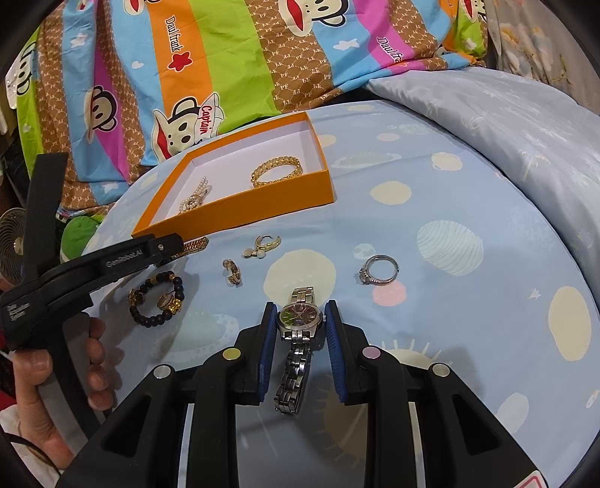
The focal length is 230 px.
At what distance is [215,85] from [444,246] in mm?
594

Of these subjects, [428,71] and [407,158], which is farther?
[428,71]

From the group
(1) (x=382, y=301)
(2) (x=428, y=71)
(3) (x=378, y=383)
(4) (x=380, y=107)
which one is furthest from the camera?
(2) (x=428, y=71)

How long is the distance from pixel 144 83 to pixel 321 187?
630 mm

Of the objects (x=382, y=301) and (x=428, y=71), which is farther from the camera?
(x=428, y=71)

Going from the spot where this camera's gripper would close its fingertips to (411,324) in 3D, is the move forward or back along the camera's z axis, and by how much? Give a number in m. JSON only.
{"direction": "back", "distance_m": 0.019}

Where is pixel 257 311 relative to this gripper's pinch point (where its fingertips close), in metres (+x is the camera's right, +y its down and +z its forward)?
(-0.029, 0.000, 0.012)

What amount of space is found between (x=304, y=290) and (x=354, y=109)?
1.255 ft

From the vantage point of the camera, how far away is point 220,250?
187mm

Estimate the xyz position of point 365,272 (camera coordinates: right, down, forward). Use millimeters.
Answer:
(38, 12, 136)

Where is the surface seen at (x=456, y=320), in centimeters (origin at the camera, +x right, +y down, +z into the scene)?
(8.5, 3.7, 10.2)

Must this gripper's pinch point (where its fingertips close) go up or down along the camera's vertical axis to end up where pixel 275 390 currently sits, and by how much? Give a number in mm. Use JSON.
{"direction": "down", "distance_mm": 36}

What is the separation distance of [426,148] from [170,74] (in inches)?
24.69

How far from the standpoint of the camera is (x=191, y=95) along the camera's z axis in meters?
0.439

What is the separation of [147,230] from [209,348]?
140mm

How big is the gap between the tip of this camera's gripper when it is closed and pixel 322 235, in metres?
0.063

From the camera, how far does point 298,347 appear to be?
0.366 ft

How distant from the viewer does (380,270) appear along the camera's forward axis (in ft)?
0.450

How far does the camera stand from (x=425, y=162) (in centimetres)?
20.0

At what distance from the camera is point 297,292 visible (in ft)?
0.453

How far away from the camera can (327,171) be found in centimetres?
16.9

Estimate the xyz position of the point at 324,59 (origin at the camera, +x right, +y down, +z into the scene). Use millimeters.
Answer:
(54, -458, 407)

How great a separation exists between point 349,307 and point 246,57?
1.997 ft

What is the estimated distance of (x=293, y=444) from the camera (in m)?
0.085

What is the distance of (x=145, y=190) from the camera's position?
37.1 cm

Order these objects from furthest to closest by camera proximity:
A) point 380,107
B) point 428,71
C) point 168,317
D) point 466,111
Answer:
point 428,71 > point 380,107 > point 466,111 > point 168,317
